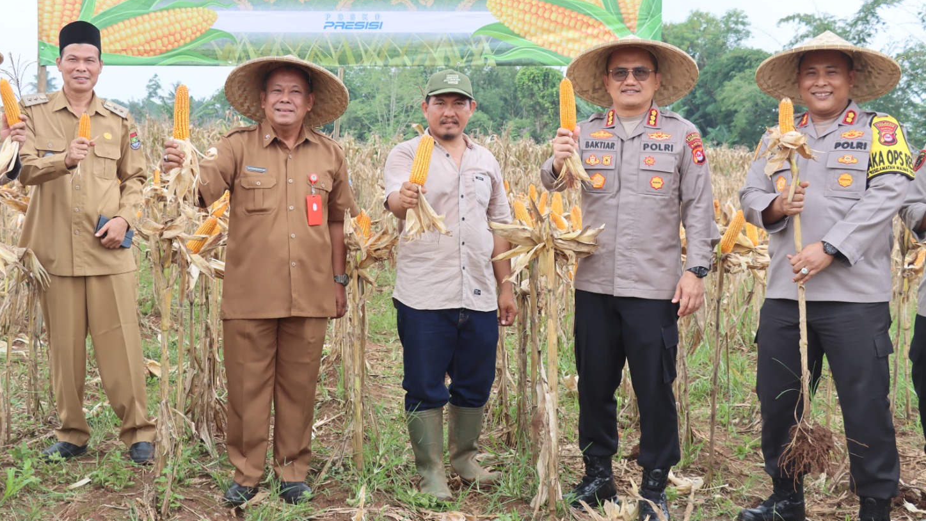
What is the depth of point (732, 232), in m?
3.828
